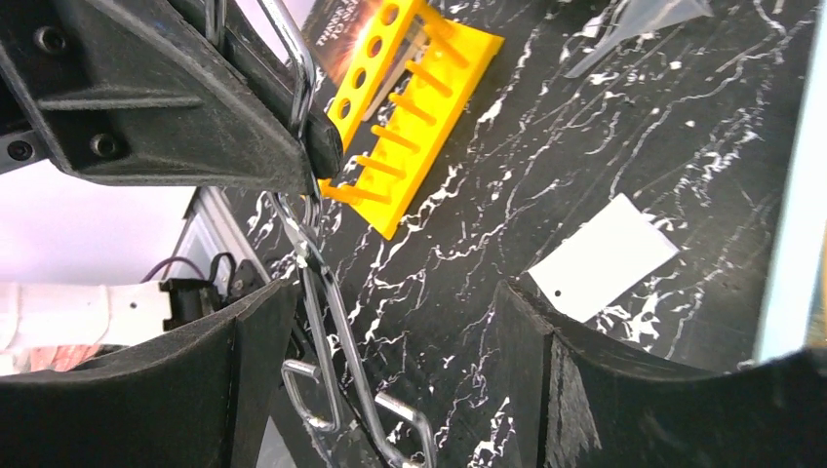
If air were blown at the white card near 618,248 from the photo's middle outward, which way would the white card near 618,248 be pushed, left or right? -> Right
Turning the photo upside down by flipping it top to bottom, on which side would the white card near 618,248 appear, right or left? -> Right
